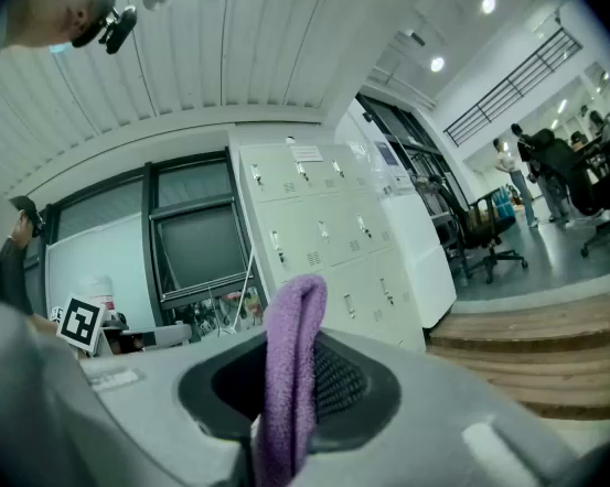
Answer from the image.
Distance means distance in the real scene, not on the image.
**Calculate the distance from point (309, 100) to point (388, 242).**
about 206 cm

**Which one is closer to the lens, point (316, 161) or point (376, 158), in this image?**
point (316, 161)

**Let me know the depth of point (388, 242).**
about 115 cm

